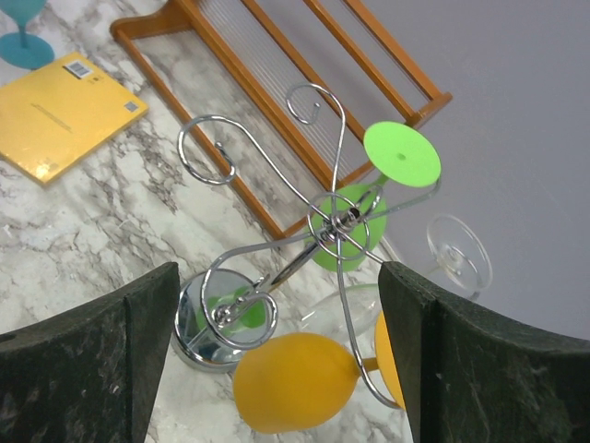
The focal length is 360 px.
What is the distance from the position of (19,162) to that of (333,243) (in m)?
0.462

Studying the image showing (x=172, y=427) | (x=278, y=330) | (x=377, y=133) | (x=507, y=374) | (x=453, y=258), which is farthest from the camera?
(x=278, y=330)

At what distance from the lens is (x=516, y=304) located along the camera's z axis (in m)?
0.615

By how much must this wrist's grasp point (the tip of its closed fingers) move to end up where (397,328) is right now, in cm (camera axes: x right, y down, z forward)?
(4.2, 1.8, -2.3)

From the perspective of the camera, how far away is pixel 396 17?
1.903 ft

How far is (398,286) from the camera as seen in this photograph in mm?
124

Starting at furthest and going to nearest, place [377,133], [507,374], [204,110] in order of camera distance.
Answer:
[204,110] > [377,133] > [507,374]

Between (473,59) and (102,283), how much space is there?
1.998ft

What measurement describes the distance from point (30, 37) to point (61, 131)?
0.194m

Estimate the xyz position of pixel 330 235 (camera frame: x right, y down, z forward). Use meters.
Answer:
(0.025, 0.009, 0.272)

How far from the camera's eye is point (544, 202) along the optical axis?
0.530 meters

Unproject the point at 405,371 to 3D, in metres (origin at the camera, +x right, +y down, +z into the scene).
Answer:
(0.036, 0.049, 0.119)

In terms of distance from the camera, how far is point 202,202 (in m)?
0.597

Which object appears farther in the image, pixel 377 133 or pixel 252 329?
pixel 252 329

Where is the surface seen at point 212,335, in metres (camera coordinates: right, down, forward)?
(-0.116, 0.154, 0.496)

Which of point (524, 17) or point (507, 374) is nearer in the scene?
point (507, 374)

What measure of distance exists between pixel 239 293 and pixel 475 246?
1.352ft

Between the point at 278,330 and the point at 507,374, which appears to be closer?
the point at 507,374

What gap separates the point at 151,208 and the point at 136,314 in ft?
1.586

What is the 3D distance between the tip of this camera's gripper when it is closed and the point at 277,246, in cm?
47.6

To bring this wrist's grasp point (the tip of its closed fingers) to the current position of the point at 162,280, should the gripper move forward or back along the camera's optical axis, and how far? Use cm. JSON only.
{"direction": "back", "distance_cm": 2.2}

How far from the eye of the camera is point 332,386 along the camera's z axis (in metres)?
0.267

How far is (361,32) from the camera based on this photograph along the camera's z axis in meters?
0.527

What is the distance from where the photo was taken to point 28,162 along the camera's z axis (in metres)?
0.488

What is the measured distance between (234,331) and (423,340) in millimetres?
437

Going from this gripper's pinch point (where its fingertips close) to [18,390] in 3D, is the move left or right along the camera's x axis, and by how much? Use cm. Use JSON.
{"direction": "left", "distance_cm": 4.0}

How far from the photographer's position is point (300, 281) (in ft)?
2.022
